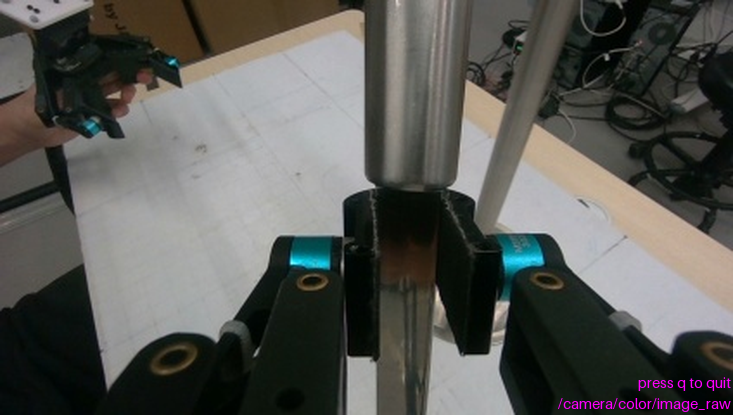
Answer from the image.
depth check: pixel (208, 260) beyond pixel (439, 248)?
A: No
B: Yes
B
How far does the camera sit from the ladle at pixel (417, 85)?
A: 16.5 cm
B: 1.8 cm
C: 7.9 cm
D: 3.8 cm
C
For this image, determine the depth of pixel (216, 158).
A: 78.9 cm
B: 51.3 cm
B
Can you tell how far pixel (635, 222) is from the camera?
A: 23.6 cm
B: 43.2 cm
B
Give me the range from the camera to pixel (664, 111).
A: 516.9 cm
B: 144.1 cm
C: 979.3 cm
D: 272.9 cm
B
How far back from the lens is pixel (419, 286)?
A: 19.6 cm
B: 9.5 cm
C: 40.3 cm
B
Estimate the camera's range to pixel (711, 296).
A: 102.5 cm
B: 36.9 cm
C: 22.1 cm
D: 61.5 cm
B
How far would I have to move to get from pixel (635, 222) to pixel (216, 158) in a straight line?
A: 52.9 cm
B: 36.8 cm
A
